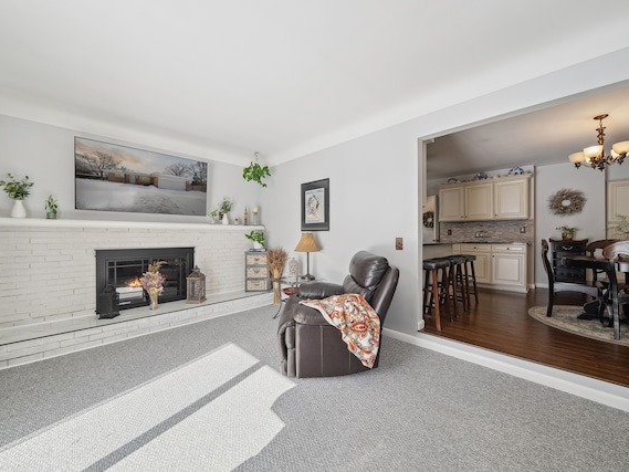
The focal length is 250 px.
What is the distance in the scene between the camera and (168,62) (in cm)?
219

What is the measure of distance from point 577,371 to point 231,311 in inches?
153

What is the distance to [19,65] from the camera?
2.28 metres

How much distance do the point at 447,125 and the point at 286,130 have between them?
209 cm

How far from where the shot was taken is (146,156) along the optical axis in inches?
142

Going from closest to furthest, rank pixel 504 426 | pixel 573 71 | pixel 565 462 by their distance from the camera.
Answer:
pixel 565 462 → pixel 504 426 → pixel 573 71

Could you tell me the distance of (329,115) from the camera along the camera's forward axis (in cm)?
314

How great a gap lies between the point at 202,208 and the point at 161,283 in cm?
129

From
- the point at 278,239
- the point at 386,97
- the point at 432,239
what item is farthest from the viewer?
the point at 432,239

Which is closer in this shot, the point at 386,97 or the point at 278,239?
the point at 386,97

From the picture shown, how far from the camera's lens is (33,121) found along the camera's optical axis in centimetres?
297

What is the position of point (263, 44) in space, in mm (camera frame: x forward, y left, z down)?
(1961, 386, -1465)

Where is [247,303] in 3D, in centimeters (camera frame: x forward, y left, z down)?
(411, 107, 108)

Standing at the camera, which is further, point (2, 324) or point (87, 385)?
point (2, 324)

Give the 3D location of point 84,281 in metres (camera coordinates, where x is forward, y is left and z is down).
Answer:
(3.22, 2.83, 0.56)

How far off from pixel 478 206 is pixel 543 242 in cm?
242

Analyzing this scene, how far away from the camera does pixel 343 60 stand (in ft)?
6.98

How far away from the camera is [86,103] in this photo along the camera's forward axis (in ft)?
9.52

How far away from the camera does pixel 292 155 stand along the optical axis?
171 inches

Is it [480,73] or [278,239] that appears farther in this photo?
[278,239]

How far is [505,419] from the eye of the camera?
1.59 m

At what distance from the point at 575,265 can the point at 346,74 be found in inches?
137

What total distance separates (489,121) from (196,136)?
3743 mm
